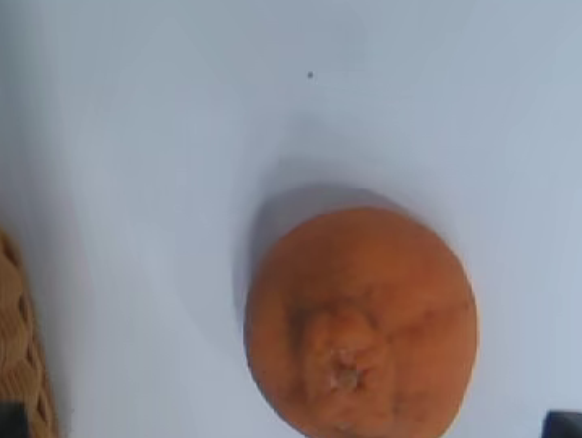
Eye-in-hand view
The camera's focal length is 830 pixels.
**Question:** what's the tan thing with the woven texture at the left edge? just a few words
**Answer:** part of a woven basket

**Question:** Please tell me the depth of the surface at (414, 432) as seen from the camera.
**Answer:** 261 millimeters

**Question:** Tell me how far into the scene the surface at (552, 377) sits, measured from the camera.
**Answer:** 291 millimeters

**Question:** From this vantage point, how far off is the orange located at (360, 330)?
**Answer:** 256 millimeters

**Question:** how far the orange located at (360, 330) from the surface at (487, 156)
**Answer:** 79 millimeters

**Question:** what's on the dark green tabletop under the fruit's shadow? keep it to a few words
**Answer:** the surface is white, not green

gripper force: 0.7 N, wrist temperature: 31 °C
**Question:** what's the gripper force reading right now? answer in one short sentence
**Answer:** the gripper force is 0.7 N.

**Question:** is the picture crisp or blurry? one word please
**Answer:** blurry

